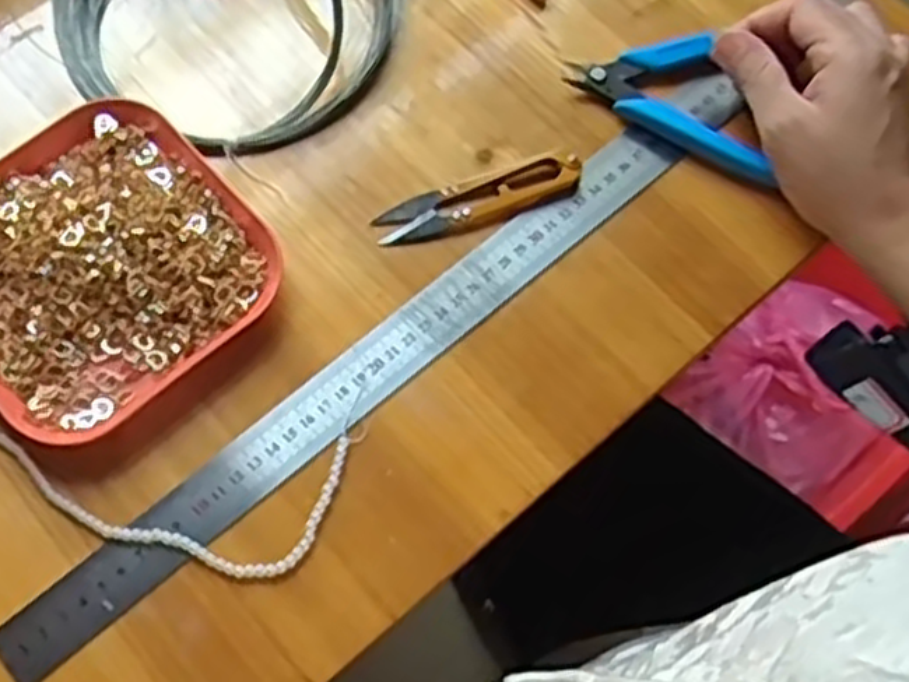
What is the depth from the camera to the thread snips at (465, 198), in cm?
49.0
